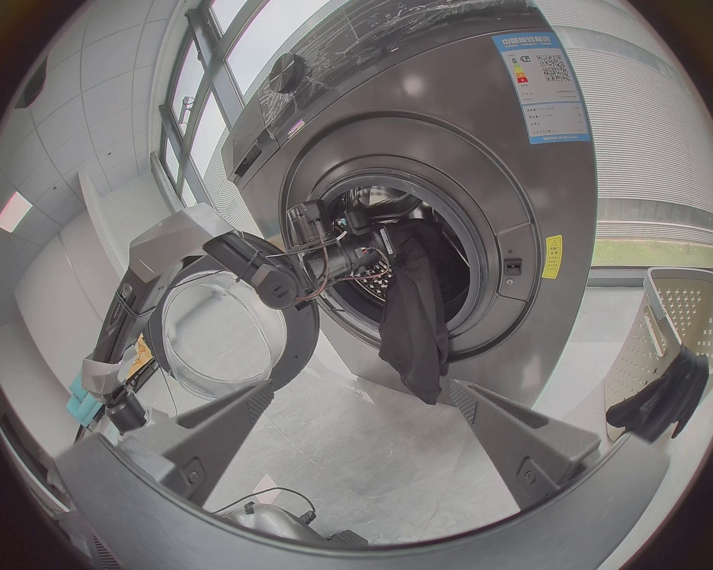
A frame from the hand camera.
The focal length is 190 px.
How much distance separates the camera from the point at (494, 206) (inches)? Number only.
6.8
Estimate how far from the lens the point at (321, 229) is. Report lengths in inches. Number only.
9.9
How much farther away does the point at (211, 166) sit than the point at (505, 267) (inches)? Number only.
52.9
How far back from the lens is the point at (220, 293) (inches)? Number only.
13.6
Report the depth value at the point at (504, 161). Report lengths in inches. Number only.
5.4
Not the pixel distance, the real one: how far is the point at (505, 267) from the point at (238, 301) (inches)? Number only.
18.0
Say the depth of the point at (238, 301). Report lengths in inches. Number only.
14.1
